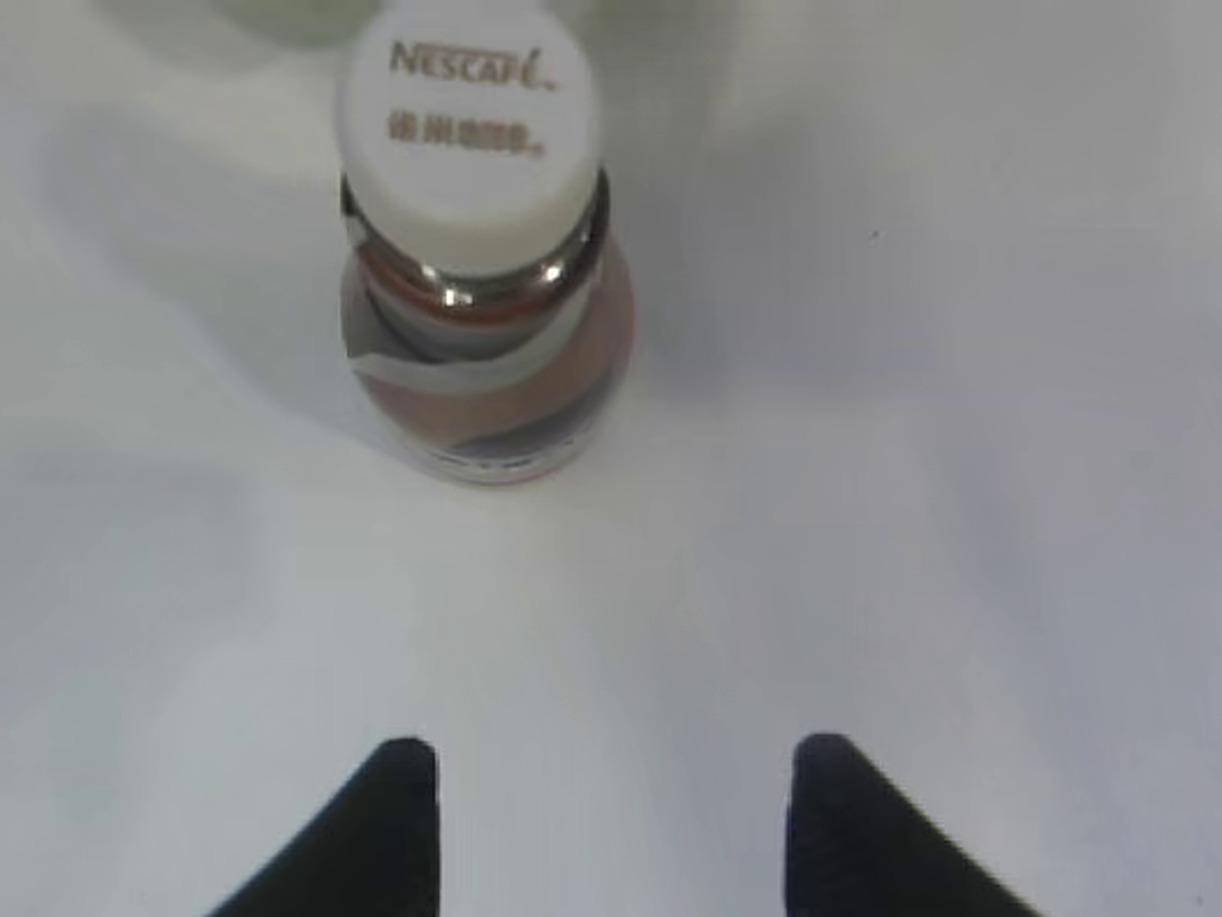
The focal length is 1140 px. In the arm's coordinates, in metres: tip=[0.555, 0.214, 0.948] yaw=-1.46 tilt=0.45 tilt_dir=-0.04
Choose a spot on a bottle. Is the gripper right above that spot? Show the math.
Bottle: pixel (487, 295)
Going straight down, the gripper lands at: (555, 695)
Offset right in the picture ≈ -0.016 m
Offset up in the picture ≈ 0.066 m
Picture right, in the arm's axes = (cos(yaw), sin(yaw)) = (cos(-1.46), sin(-1.46)) = (0.111, -0.994)
Picture up, in the arm's axes = (-sin(yaw), cos(yaw)) = (0.994, 0.111)
Move = offset right × picture right + offset up × picture up = -0.016 × (0.111, -0.994) + 0.066 × (0.994, 0.111) = (0.064, 0.023) m
Target = tip + move = (0.555, 0.214) + (0.064, 0.023) = (0.619, 0.237) m
Length of the move = √(0.064² + 0.023²) = 0.068 m
Lined up (within 0.02 m)? 0.068 ≥ 0.02, so no
